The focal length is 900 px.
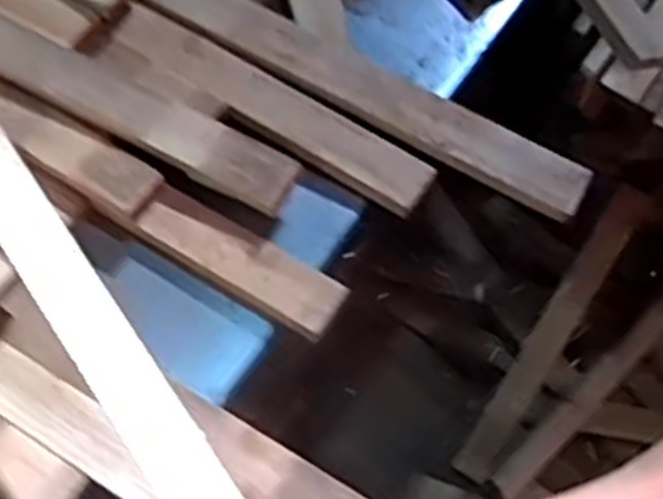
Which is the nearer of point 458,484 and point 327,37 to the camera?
point 327,37

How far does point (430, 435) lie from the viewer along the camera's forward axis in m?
1.52

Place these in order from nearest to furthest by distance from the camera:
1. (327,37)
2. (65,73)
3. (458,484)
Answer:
(65,73), (327,37), (458,484)

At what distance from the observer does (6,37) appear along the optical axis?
839 millimetres

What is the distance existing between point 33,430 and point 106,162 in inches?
9.67

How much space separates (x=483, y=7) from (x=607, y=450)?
840 mm

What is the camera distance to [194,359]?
0.76m

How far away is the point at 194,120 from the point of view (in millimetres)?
801

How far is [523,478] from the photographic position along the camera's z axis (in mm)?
1439

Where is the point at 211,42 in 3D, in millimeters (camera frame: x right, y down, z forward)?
(-119, -202, 878)

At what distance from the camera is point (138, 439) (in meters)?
0.55

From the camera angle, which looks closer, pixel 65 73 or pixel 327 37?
pixel 65 73

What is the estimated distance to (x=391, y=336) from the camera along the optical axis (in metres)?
1.58

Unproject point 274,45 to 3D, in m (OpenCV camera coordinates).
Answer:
(-0.056, -0.197, 0.873)

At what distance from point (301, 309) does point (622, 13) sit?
0.48 metres

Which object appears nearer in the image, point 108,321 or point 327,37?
point 108,321

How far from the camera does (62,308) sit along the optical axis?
576 millimetres

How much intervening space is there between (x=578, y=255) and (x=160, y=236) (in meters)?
0.99

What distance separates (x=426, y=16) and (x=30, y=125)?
1.403 feet

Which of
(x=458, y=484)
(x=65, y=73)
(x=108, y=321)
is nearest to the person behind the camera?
(x=108, y=321)

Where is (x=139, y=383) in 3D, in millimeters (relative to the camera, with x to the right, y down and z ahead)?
(-122, 85, 562)

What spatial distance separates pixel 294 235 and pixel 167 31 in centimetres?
24.6

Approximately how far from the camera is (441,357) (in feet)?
5.21
